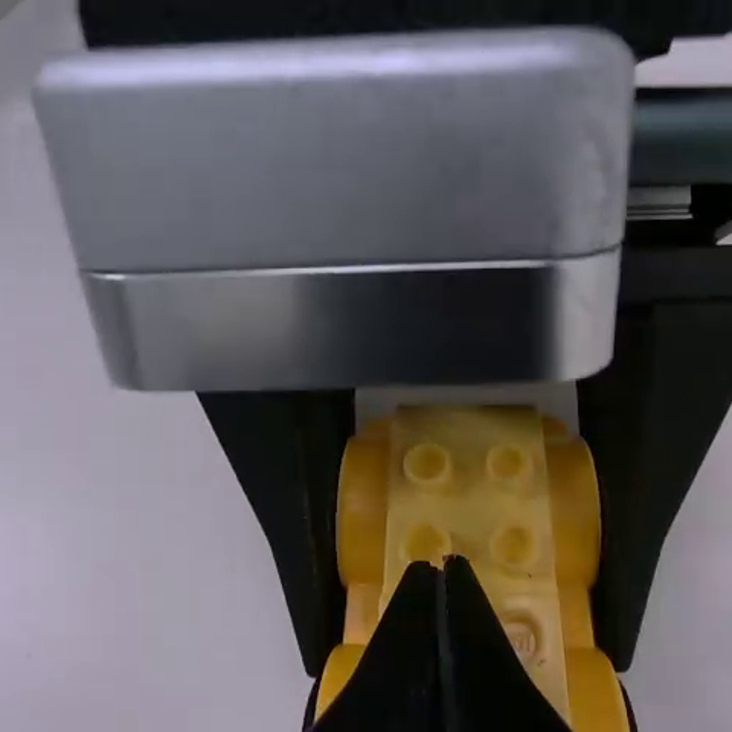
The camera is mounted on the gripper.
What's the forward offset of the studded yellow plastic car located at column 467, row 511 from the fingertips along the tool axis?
Approx. 1.3 centimetres.
